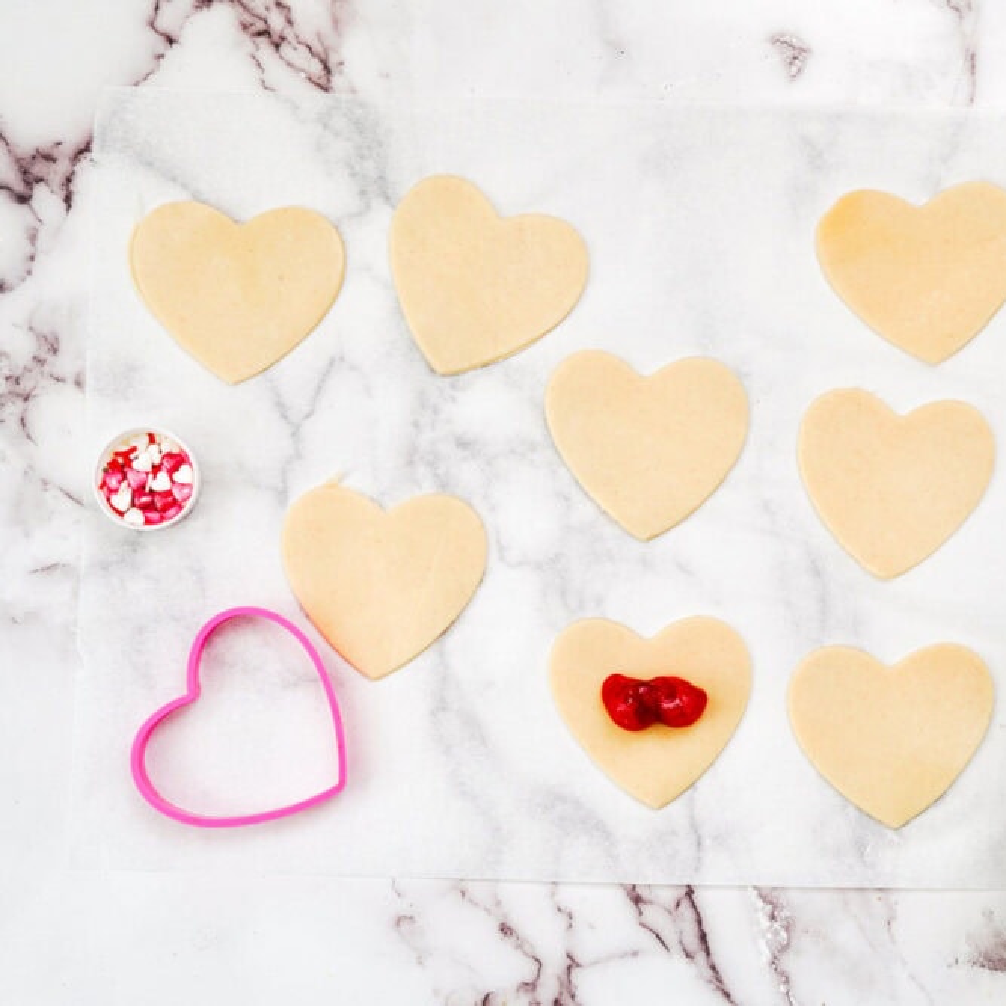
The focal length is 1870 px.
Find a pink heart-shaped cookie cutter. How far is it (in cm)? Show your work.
Location: (195, 694)
Edge pixels: (162, 813), (308, 637)
Apparent size = sqrt((308 - 162)^2 + (813 - 637)^2) = 229 px
True size ≈ 9.2 cm
Depth = focal length * true size / apparent size = 1870 * 9.2 / 229 = 75.1 cm
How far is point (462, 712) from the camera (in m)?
0.761
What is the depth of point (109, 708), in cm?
76.2
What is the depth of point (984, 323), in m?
0.759
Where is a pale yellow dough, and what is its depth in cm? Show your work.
Location: (237, 281)
Edge pixels: (131, 272), (340, 290)
Apparent size = sqrt((340 - 131)^2 + (290 - 272)^2) = 210 px
True size ≈ 8.5 cm
Depth = focal length * true size / apparent size = 1870 * 8.5 / 210 = 75.7 cm
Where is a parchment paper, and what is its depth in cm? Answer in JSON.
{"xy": [757, 534], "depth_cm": 76.2}
